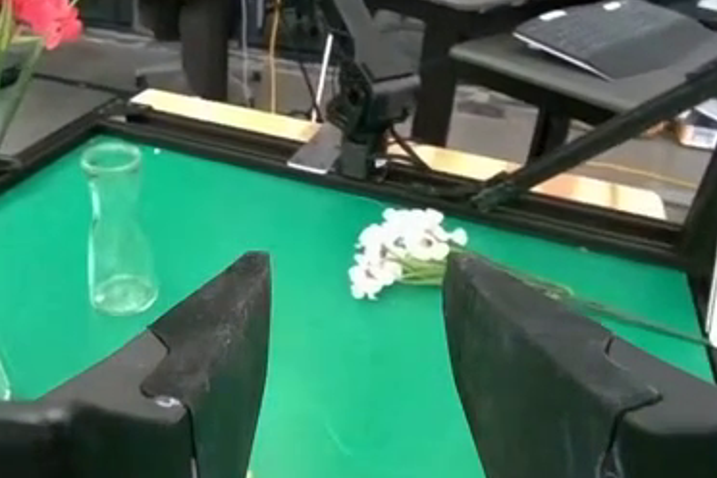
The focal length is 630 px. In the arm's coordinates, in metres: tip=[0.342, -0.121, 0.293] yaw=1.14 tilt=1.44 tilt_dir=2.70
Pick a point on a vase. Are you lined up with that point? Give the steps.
Vase: at (120, 259)
Going straight down, the gripper lands: below the image
Offset right in the image ≈ -0.129 m
Offset up in the image ≈ 0.345 m
Image right, in the arm's axes = (cos(yaw), sin(yaw)) = (cos(1.14), sin(1.14)) = (0.418, 0.909)
Image up, in the arm's axes = (-sin(yaw), cos(yaw)) = (-0.909, 0.418)
Move = offset right × image right + offset up × image up = -0.129 × (0.418, 0.909) + 0.345 × (-0.909, 0.418) = (-0.368, 0.027) m
New position = tip + move = (0.342, -0.121) + (-0.368, 0.027) = (-0.026, -0.094) m
Distance to move = √((-0.368)² + 0.027²) = 0.369 m
Lined up (within 0.02 m)? 0.369 ≥ 0.02, so no
